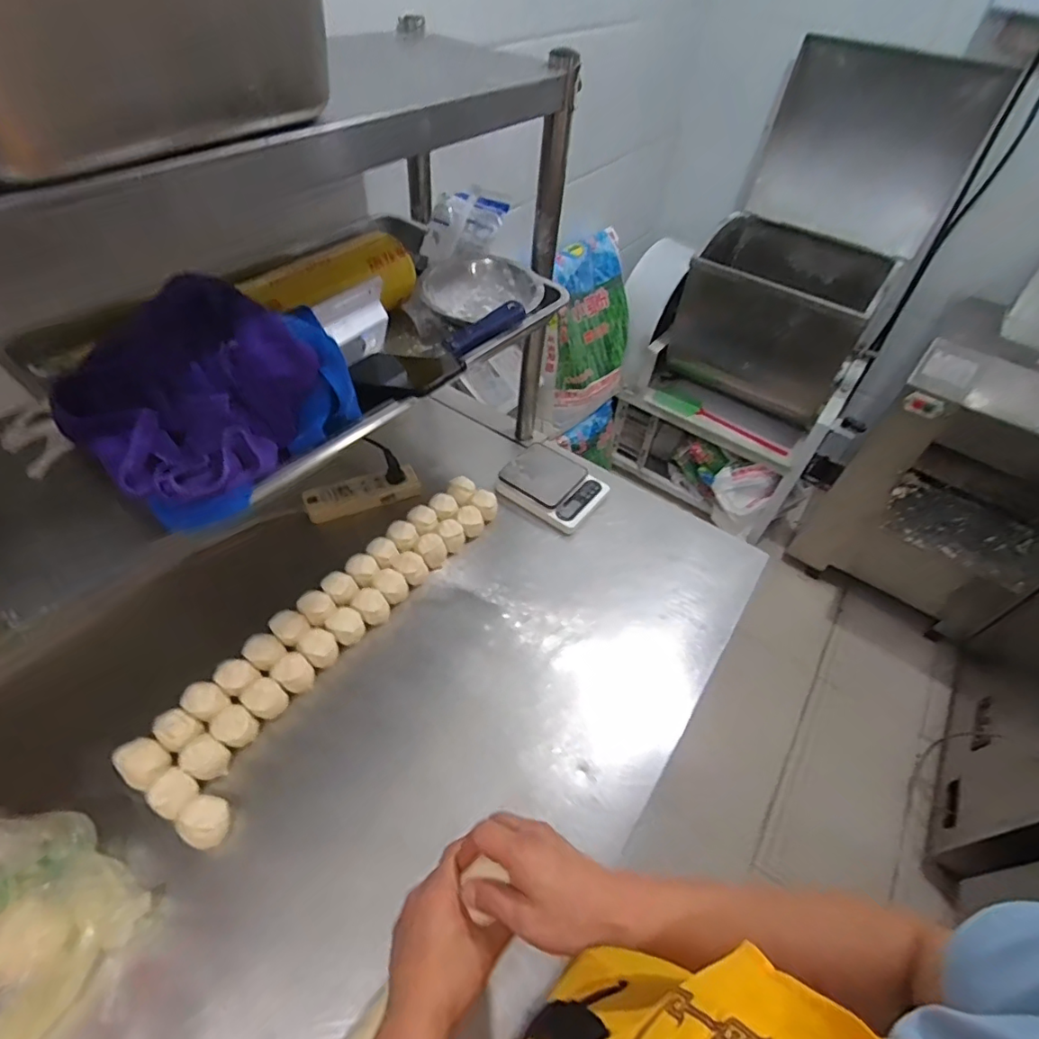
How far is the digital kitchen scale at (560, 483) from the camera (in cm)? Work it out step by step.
Endpoints: (510, 461), (591, 512)
Physical size ≈ 17.3 cm
Size in pixels = √((591 - 510)² + (512 - 461)²) = 96 px
Focal length ≈ 550 px
Distance from the camera = focal length · physical size / size in pixels = 550 · 17.3 / 96 = 99.1 cm
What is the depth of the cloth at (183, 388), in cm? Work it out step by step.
Endpoints: (105, 472), (280, 318)
Physical size ≈ 21.2 cm
Size in pixels = √((280 - 105)² + (472 - 318)²) = 233 px
Distance from the camera = focal length · physical size / size in pixels = 550 · 21.2 / 233 = 50.0 cm
